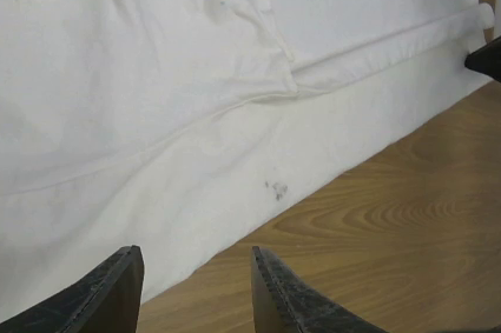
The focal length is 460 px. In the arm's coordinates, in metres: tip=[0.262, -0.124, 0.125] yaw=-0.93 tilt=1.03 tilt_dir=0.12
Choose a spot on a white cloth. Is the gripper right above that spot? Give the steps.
White cloth: pixel (133, 66)
Spot straight below the gripper: (67, 231)
Error right in the image: about 0.038 m
Error up in the image: about 0.086 m
Image right, in the arm's axes = (cos(yaw), sin(yaw)) = (cos(-0.93), sin(-0.93)) = (0.598, -0.802)
Image up, in the arm's axes = (-sin(yaw), cos(yaw)) = (0.802, 0.598)
Move = error right * image right + error up * image up = 0.038 * (0.598, -0.802) + 0.086 * (0.802, 0.598) = (0.092, 0.021) m
Goal = tip + move = (0.262, -0.124) + (0.092, 0.021) = (0.354, -0.103) m
Distance to move = sqrt(0.092^2 + 0.021^2) = 0.094 m
Lined up (within 0.02 m)? 0.094 >= 0.02, so no
